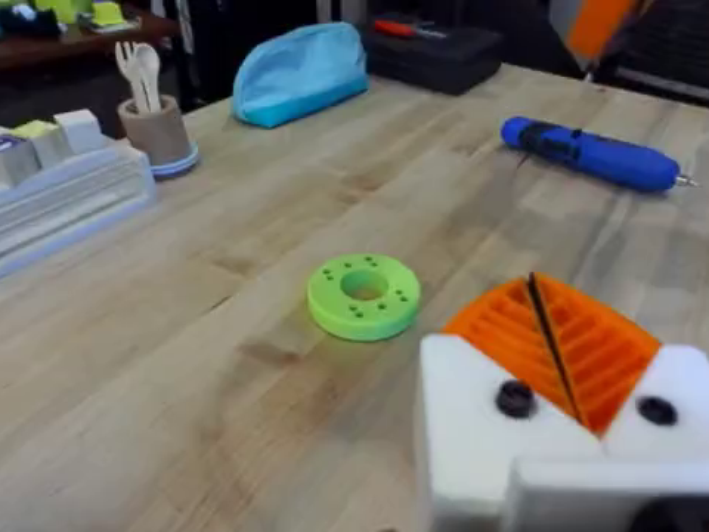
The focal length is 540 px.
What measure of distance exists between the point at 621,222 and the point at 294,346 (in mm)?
356

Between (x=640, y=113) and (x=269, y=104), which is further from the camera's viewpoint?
(x=640, y=113)

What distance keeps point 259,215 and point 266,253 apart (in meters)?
0.07

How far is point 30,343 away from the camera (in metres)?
0.40

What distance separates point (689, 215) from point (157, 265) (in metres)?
0.53

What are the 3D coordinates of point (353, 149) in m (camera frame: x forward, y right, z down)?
(0.655, 0.000, -0.140)

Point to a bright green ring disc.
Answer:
[362, 296]

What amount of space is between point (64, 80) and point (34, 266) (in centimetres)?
283.7

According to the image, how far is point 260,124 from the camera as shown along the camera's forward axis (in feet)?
2.29

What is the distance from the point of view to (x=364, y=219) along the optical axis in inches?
20.92

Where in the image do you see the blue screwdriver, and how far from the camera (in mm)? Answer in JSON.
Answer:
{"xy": [593, 152], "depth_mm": 584}

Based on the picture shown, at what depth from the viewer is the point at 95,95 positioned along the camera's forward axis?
2.95 meters

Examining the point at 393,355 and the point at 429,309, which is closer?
the point at 393,355

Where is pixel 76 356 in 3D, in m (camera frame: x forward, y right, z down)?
(0.389, -0.193, 0.063)

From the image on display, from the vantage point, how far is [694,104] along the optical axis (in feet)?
4.94

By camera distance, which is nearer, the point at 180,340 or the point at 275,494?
the point at 275,494

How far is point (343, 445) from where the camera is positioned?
0.33 meters

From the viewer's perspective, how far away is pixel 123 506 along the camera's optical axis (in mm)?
302

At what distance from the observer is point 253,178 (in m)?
0.60
